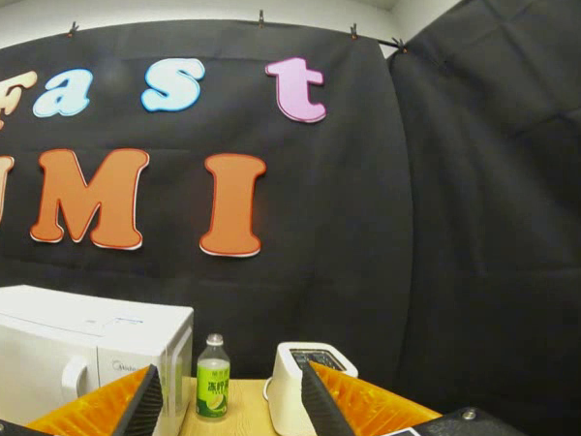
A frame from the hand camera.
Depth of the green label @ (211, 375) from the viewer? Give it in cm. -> 47.5
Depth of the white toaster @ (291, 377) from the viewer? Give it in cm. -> 43.5
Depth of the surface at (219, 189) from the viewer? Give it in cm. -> 79.1
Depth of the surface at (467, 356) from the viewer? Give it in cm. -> 62.8
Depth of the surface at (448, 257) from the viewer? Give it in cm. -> 77.1
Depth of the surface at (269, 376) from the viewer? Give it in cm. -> 74.6
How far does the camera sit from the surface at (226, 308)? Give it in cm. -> 75.0
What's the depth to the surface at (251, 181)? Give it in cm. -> 81.3
